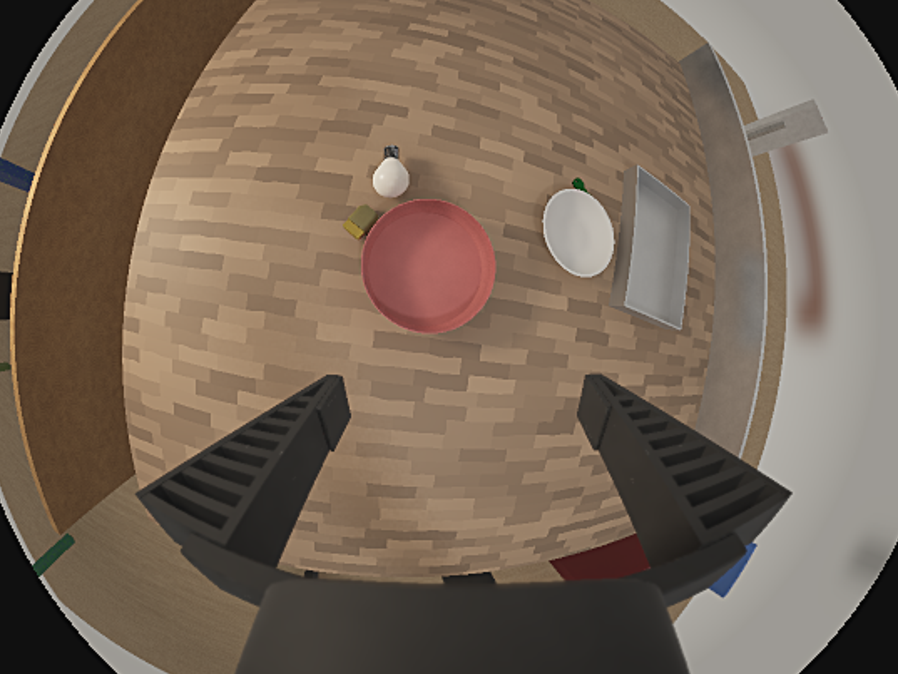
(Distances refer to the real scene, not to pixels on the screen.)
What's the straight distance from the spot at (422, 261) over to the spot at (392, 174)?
9.5 cm

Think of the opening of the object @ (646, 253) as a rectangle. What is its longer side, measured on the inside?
21.5 cm

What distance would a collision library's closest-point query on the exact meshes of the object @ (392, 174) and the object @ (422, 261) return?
1.6 cm

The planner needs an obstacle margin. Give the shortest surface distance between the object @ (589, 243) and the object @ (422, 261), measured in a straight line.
7.1 cm

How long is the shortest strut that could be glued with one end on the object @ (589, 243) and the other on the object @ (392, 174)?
15.5 cm

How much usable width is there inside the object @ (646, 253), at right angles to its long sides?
13.7 cm

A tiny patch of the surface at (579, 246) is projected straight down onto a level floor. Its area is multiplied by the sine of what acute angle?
88 degrees

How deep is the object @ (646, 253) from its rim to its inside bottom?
2.8 cm

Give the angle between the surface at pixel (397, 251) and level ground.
0 degrees

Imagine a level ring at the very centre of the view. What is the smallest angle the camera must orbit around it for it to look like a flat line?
76 degrees

